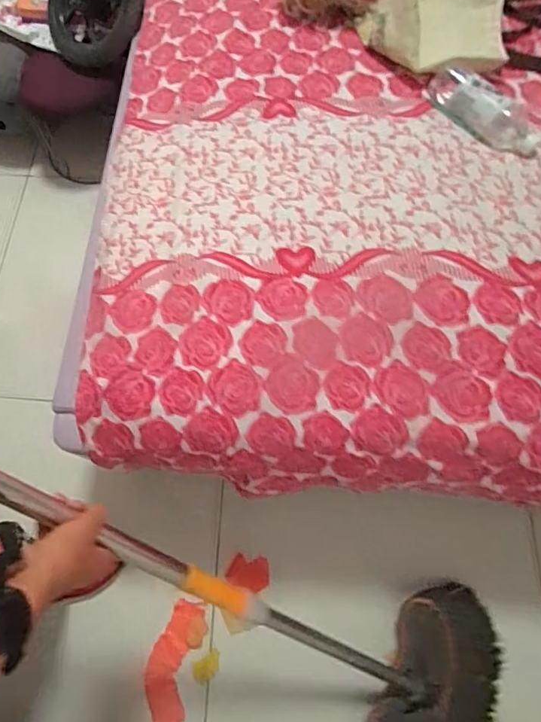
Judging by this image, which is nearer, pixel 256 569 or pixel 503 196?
pixel 503 196

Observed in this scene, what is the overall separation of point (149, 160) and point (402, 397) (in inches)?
19.97

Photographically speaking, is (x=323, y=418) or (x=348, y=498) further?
(x=348, y=498)

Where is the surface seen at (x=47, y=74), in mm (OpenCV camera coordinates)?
(-534, -687, 1002)

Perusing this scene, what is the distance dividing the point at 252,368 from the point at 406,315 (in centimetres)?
21.1

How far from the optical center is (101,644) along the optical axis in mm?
995

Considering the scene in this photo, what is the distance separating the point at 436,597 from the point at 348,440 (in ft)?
1.720

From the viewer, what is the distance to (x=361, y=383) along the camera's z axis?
2.043 feet

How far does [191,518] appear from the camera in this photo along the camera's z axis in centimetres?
140.1

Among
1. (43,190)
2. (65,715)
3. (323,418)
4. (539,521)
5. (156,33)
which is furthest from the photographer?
(43,190)

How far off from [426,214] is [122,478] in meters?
1.089

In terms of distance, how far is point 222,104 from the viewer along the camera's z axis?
0.731 metres

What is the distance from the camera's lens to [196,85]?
0.743 meters

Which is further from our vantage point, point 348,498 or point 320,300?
point 348,498

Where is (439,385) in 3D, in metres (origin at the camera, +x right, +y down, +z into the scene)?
(0.203, 0.021, 0.633)

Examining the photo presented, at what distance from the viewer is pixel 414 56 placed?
75.0 centimetres

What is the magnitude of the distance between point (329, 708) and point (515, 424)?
25.45 inches

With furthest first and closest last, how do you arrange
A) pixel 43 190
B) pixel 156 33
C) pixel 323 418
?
1. pixel 43 190
2. pixel 156 33
3. pixel 323 418

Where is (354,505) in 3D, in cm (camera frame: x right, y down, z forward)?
(18.8, 32.4, 125.2)

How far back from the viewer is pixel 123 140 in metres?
0.739

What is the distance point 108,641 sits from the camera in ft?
3.270

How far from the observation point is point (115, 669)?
98.0 centimetres

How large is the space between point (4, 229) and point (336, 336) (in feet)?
3.818
